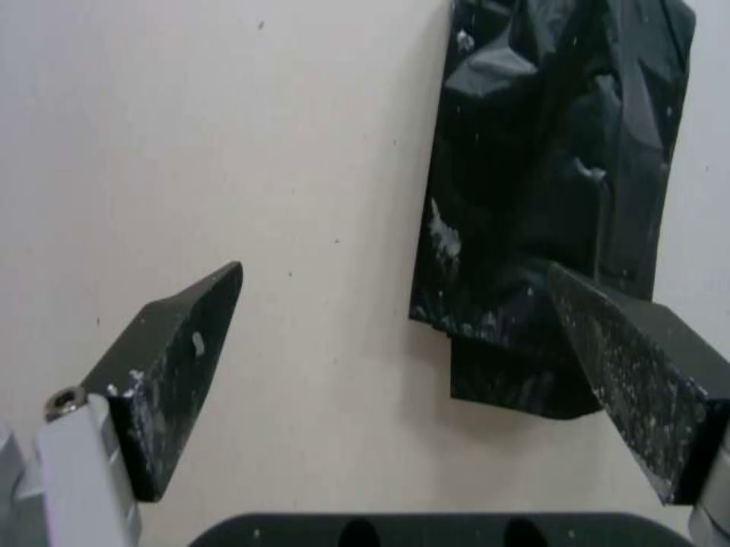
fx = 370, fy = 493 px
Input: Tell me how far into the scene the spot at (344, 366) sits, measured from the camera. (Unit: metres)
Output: 0.551m
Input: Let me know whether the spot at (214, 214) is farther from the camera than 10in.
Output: Yes
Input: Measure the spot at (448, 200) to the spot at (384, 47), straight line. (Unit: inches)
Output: 6.9in
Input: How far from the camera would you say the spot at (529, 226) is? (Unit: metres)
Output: 0.417m
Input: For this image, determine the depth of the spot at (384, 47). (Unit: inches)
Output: 18.8in
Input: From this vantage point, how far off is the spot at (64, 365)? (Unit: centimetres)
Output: 52.6cm
